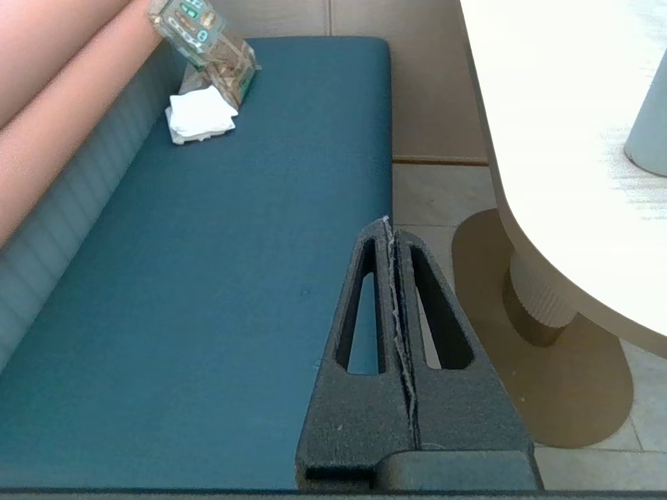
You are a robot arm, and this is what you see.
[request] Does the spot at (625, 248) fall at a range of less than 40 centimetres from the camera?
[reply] yes
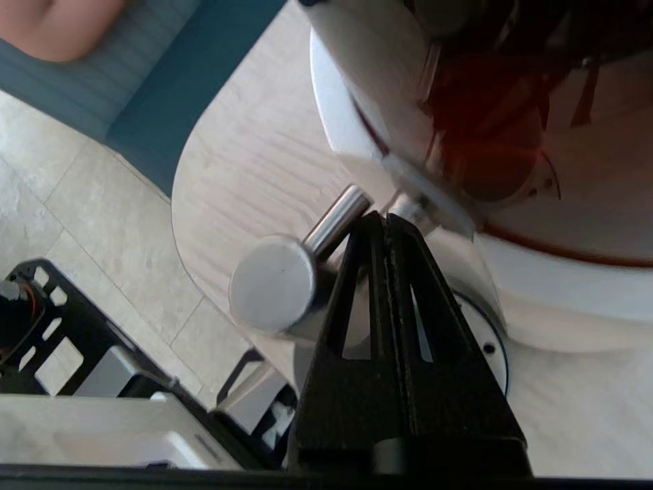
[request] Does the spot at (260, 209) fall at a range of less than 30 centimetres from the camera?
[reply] no
